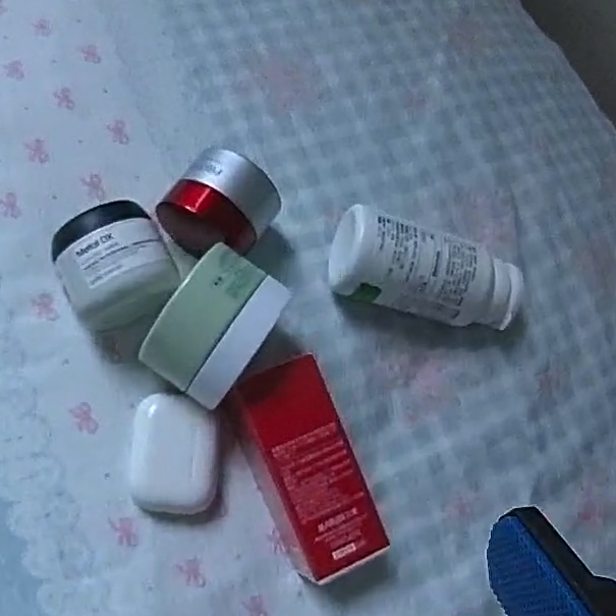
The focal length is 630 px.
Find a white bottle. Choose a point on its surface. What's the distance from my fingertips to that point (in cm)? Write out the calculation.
Where the fingertips would meet: at (229, 498), depth ≈ 13.1 cm
White bottle: at (388, 261), depth ≈ 29.5 cm
Forward = object depth - fingertip depth = 29.5 - 13.1 = 16.4 cm
Right of the fingertips ≈ 7.6 cm
Down from the fingertips ≈ -7.0 cm
Total distance = √(forward² + right² + down²) = √(16.4² + 7.6² + (-7.0)²) = 19.4 cm
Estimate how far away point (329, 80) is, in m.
0.37
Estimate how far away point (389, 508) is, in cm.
30.8
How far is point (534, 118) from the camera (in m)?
0.40
